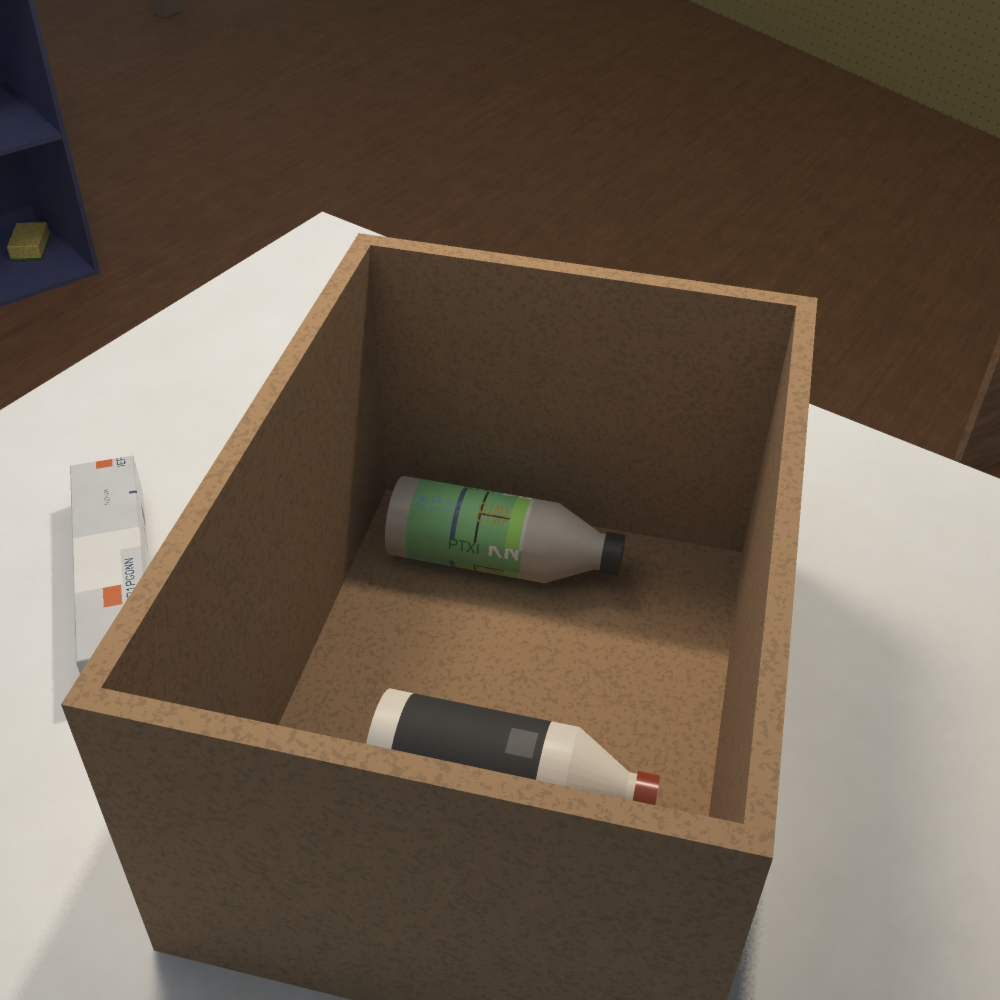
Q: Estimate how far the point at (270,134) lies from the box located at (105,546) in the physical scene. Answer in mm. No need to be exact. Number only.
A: 2506
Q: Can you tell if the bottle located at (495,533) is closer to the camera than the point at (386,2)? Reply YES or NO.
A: YES
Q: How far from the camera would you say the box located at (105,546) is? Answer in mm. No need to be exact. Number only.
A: 833
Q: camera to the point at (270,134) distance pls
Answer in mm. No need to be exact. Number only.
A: 3115
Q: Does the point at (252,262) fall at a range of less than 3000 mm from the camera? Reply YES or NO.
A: YES
